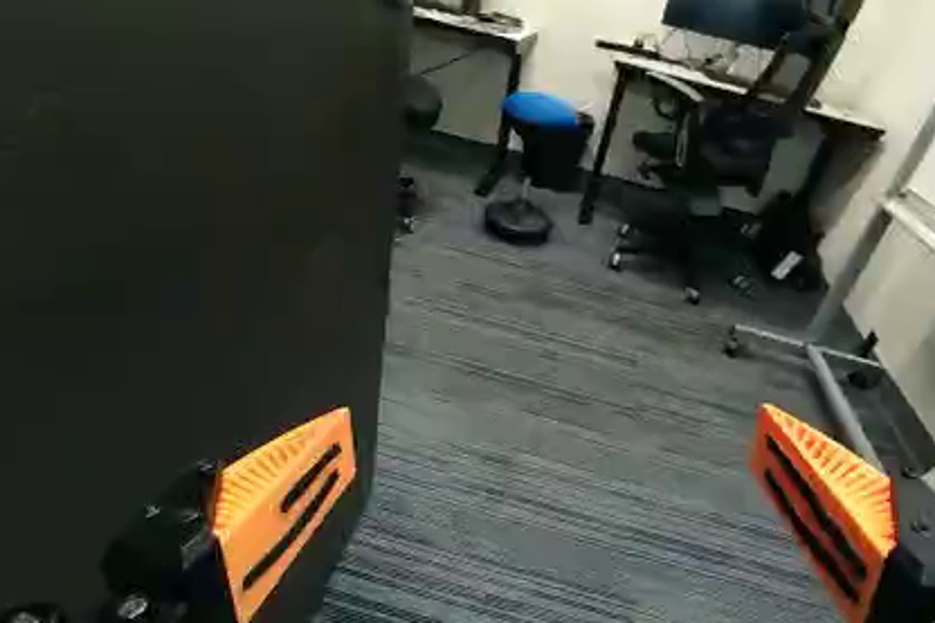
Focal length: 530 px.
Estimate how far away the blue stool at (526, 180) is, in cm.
221.1
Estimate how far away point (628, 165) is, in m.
3.17
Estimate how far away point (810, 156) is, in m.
2.89
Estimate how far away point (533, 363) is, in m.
1.70
